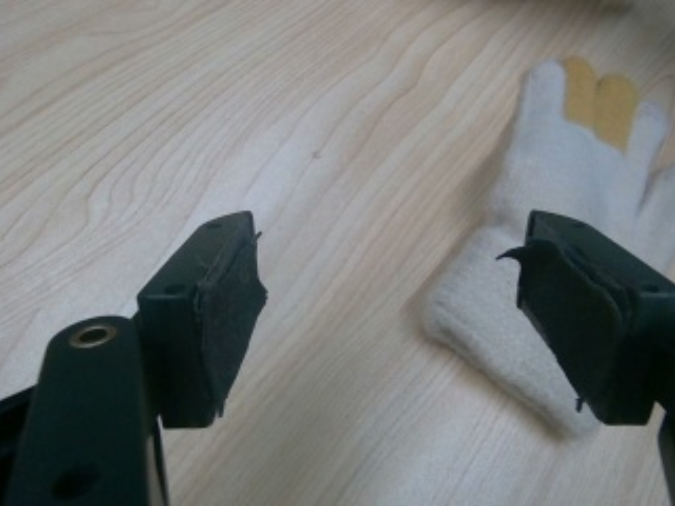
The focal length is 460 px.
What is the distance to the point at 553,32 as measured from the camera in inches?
10.77

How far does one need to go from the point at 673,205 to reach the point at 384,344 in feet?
0.547

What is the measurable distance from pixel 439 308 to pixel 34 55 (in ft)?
0.683

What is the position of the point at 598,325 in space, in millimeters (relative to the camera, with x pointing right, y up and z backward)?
(44, -12, -75)

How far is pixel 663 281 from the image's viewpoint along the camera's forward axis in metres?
0.070

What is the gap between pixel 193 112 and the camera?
208 millimetres

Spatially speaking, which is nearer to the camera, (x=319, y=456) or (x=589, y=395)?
(x=589, y=395)

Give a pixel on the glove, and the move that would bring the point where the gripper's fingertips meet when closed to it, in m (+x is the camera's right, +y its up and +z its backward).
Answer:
(570,201), offset (0.084, 0.016, -0.072)

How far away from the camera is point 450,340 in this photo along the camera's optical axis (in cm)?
16.8

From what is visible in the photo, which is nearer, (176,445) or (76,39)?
(176,445)

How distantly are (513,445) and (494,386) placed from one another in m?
0.021

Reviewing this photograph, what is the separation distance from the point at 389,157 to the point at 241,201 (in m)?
0.071

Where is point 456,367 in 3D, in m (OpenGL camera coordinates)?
(0.046, -0.044, -0.173)

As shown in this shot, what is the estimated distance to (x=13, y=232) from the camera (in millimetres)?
172

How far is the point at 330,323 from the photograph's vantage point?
6.84 inches

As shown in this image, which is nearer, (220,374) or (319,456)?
(220,374)

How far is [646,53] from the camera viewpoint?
278 mm

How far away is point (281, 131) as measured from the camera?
0.210m
